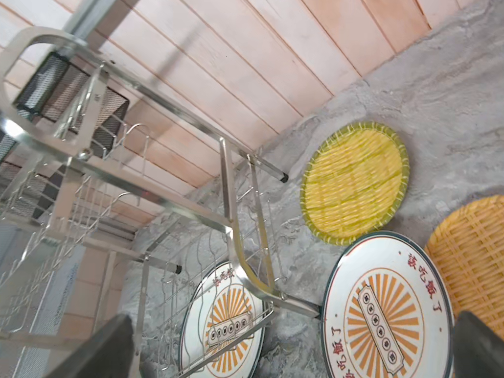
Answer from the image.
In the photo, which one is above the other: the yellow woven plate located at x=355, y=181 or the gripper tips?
the yellow woven plate located at x=355, y=181
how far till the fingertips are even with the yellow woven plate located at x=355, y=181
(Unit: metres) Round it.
0.36
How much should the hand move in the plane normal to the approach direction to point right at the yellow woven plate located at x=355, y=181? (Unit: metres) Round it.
0.09 to the right / 0.18 down
